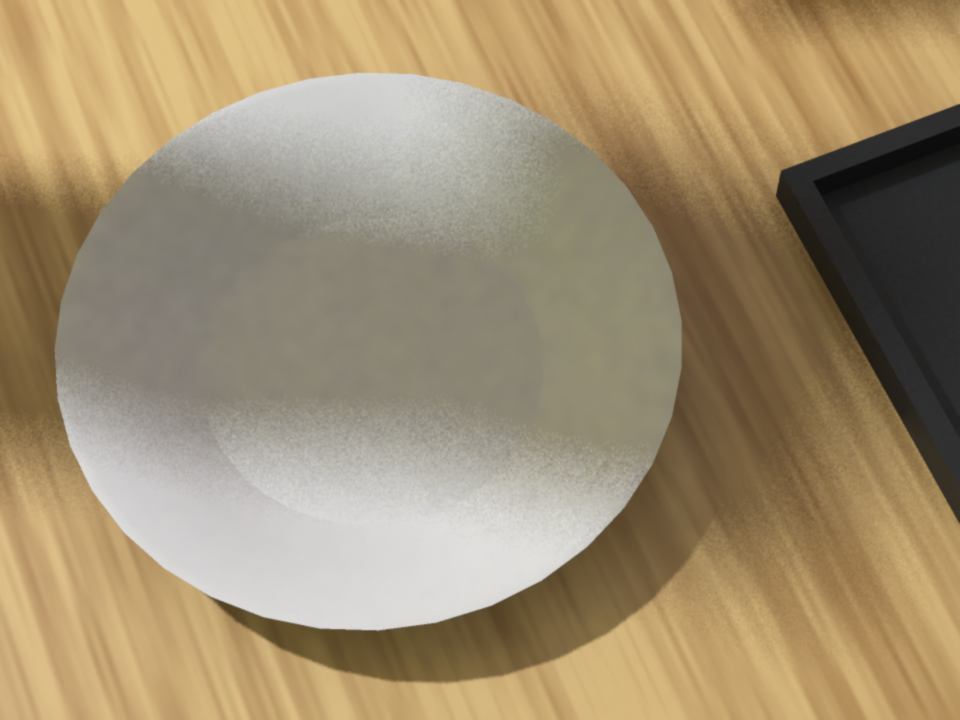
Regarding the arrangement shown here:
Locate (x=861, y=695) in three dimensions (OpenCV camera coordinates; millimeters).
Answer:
(96, 85, 576)

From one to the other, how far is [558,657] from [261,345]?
0.118m

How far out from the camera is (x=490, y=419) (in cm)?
60.8

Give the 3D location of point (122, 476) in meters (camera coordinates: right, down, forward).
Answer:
(-0.092, 0.030, 0.584)

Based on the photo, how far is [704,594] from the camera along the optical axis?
1.933ft

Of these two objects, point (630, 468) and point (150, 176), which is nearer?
point (630, 468)

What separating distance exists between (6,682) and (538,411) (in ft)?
0.508

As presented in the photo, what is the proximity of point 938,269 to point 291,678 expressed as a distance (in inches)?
8.26

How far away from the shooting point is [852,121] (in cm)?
65.4

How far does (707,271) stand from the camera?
632 mm

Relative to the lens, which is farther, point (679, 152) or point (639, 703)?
point (679, 152)

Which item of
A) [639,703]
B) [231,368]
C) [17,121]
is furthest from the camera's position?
[17,121]

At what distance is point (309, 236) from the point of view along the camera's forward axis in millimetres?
634

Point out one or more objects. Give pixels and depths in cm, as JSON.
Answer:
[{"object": "plate", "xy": [368, 351], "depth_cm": 61.7}]

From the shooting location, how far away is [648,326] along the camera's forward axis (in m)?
0.603

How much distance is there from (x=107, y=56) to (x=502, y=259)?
0.135 m

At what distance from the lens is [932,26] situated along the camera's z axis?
669 millimetres

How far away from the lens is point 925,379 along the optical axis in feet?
1.973
